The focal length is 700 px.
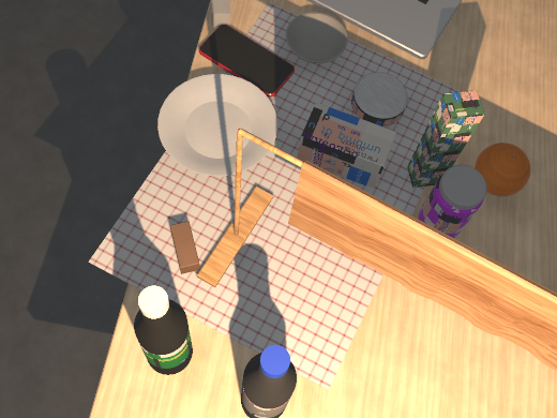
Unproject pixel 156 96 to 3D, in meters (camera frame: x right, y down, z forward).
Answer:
(-0.351, -0.323, 2.028)

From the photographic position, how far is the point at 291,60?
3.713 feet

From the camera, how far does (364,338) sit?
0.95 metres

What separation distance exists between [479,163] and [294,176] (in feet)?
0.90

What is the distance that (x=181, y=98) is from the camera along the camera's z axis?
3.511ft

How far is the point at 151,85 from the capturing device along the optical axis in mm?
2044

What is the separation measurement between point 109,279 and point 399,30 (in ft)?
3.33

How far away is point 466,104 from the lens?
0.88m

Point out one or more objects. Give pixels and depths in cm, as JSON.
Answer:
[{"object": "block", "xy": [220, 12], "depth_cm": 112.5}, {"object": "plate", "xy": [214, 122], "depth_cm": 106.9}, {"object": "bottle", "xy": [268, 384], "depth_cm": 73.8}, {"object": "bowl", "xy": [316, 38], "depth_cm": 114.9}]

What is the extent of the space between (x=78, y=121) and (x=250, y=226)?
1.15 meters

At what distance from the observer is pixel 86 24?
2.12m

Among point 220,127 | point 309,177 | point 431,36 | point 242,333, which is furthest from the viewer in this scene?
point 431,36

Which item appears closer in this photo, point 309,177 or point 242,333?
point 309,177

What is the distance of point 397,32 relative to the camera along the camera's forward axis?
1.16 metres

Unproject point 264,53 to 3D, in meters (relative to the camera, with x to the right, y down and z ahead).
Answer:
(-0.023, -0.251, 1.124)

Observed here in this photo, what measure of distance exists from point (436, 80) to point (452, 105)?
27.5 cm

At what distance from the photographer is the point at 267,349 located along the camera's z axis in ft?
2.31
